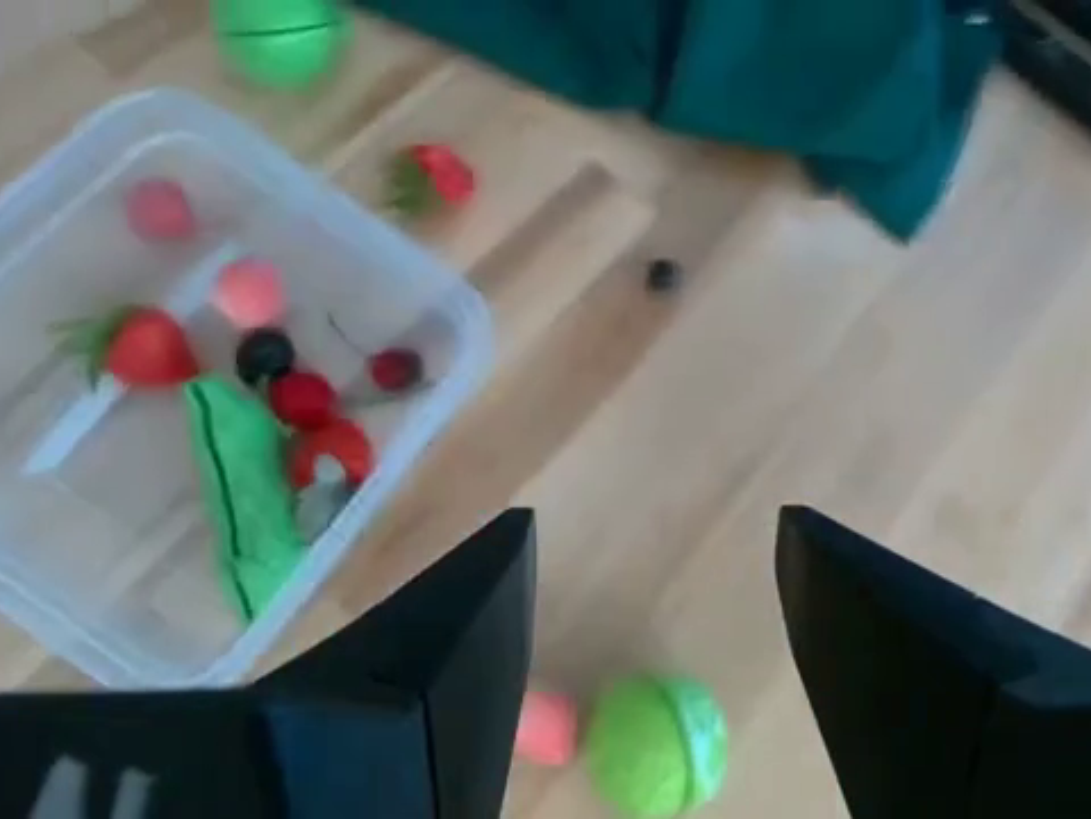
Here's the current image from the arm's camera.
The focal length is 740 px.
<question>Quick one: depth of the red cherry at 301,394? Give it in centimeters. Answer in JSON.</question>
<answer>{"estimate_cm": 29.5}</answer>
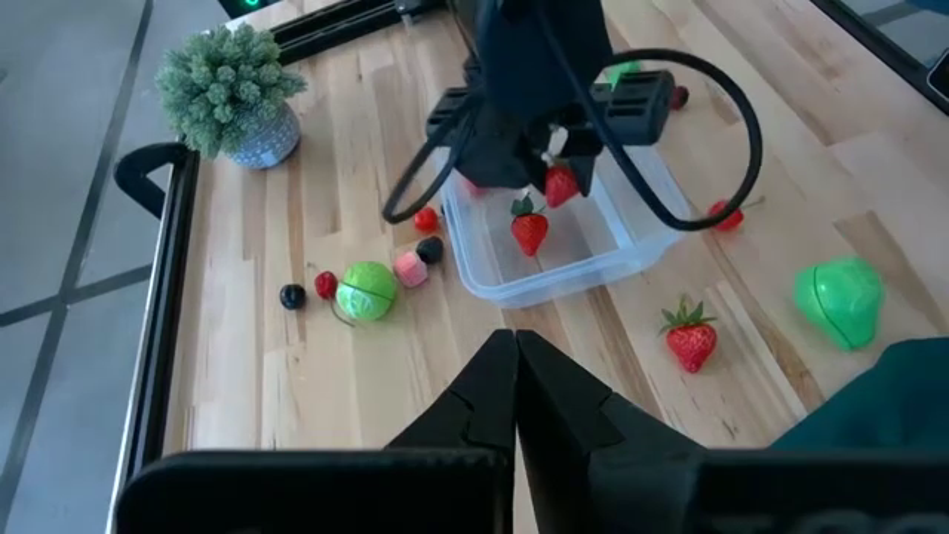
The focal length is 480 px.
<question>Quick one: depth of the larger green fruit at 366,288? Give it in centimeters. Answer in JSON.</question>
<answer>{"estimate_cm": 40.4}</answer>
